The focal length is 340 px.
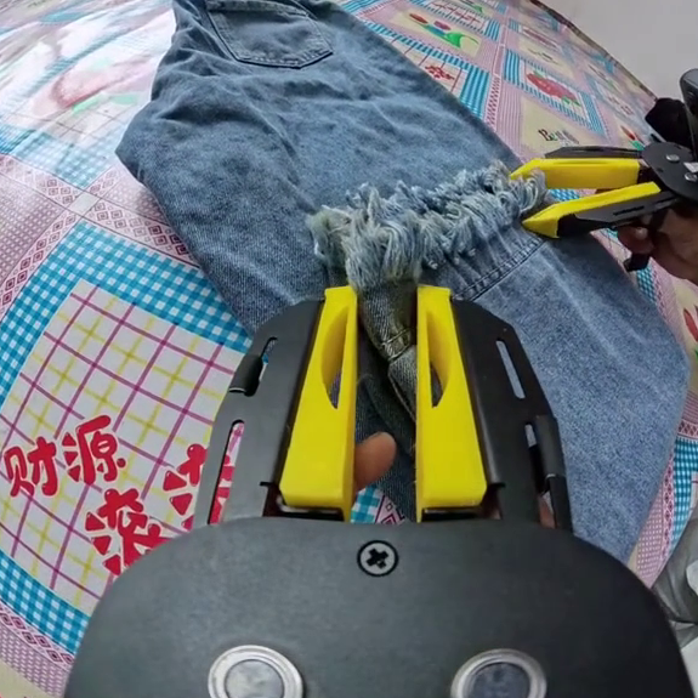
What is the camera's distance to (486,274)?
0.202 m

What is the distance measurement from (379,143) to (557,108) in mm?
442

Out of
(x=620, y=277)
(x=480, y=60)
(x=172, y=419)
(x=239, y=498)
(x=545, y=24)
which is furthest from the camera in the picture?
(x=545, y=24)

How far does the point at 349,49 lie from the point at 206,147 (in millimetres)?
267

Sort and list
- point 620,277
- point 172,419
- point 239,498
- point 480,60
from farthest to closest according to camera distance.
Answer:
1. point 480,60
2. point 620,277
3. point 172,419
4. point 239,498

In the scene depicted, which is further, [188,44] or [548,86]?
[548,86]

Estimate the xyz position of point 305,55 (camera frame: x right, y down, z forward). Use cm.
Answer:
(-5.8, -31.1, 27.9)

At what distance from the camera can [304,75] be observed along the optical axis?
0.257 m

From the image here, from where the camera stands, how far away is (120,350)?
162mm

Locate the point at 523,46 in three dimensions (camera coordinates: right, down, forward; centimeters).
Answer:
(41.4, -73.1, 54.1)

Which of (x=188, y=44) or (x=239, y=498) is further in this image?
(x=188, y=44)

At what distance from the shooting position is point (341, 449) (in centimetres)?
7.6

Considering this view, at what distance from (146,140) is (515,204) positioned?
0.834 feet

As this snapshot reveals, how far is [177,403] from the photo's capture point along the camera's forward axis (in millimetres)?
161

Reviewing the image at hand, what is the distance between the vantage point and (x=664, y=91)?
692mm

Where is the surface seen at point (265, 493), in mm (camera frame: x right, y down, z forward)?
(-18, 30, 68)

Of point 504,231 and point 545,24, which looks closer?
point 504,231

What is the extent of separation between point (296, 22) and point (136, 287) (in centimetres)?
37.4

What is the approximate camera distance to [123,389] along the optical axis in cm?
15.6

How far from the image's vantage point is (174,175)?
6.67 inches

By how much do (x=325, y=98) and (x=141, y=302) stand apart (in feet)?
0.779

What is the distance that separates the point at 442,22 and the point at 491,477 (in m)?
0.802

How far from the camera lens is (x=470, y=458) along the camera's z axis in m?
0.071
